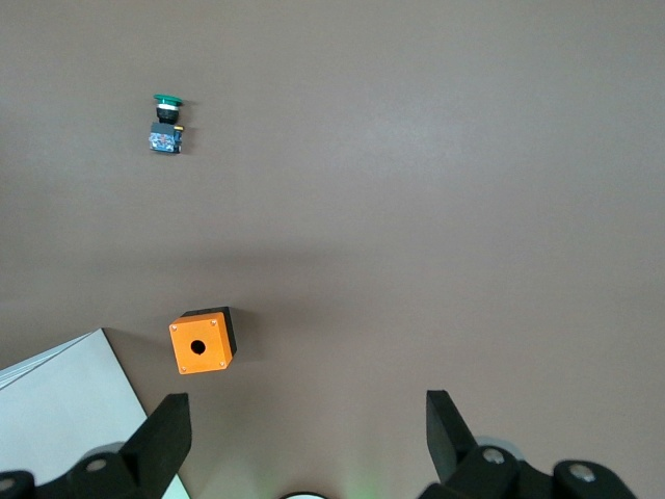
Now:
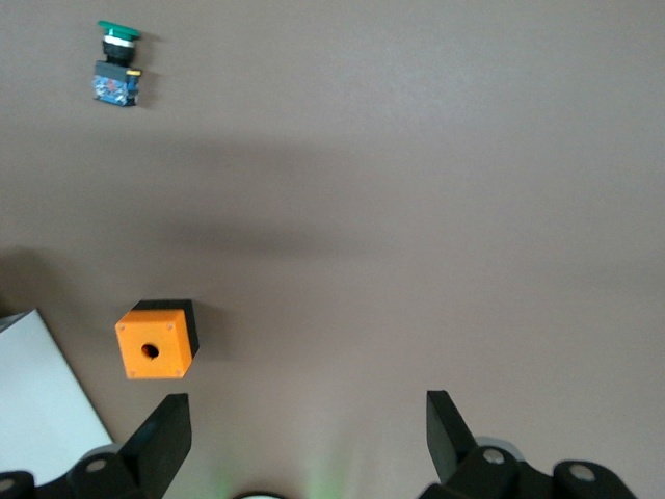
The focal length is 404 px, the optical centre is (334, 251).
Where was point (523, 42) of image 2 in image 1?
[465, 71]
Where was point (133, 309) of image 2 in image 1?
[182, 316]
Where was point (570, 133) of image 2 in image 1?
[517, 133]
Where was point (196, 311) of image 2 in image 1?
[233, 315]
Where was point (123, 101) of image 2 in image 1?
[171, 149]
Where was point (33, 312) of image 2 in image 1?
[99, 330]
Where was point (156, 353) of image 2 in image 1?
[203, 349]
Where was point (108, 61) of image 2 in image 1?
[160, 122]
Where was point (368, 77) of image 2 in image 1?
[352, 111]
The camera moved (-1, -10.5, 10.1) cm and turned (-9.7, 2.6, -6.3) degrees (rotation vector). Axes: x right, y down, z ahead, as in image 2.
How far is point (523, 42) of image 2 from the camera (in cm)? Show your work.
Same point in image 1: (465, 71)
Lens distortion: small
Without the rotation = (465, 71) rotated by (9.7, -2.6, 6.3) degrees = (480, 2)
Disparity in x = 480 - 523 = -43 px
Pixels from centre = 480 - 334 = 146 px
Depth = (focal length * move right - pixels from centre * move ahead) / disparity = (404 * (-1) - 146 * 10.1) / (-43) = (-404 - 1474.6) / (-43) = -1878.6 / (-43) = 43.7 cm
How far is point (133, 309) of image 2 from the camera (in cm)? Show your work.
Same point in image 1: (182, 316)
Lens distortion: small
Without the rotation = (182, 316) rotated by (9.7, -2.6, 6.3) degrees = (160, 230)
Disparity in y = 230 - 309 = -79 px
Pixels from centre = 230 - 251 = -21 px
Depth = (focal length * move down - pixels from centre * move ahead) / disparity = (404 * (-10.5) - (-21) * 10.1) / (-79) = (-4242 - (-212.1)) / (-79) = -4029.9 / (-79) = 51.0 cm
